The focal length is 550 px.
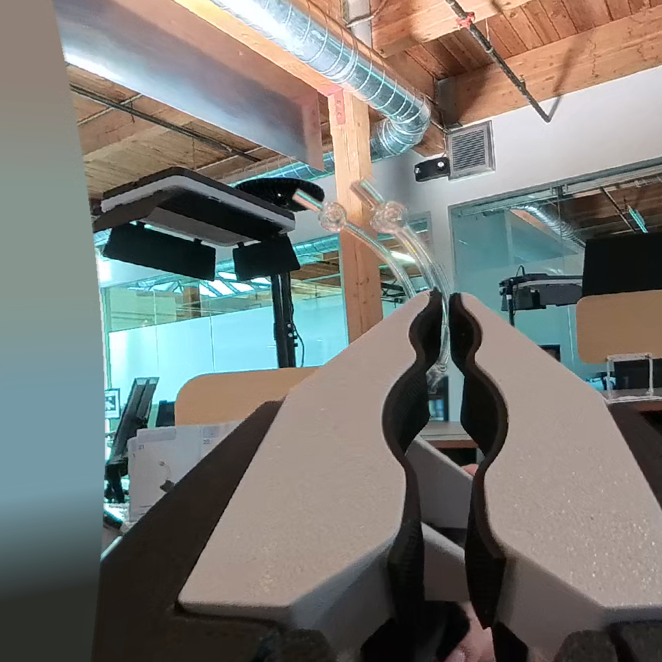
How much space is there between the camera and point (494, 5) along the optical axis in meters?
3.038

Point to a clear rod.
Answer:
[442,334]

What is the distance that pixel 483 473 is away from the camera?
0.259 feet

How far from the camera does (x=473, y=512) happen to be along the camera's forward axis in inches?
2.89

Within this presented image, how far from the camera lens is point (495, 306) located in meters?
4.504

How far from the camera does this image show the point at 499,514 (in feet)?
0.234

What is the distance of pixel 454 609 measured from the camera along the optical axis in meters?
0.188

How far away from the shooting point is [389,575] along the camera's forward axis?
0.070 metres

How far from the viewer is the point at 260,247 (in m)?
1.198
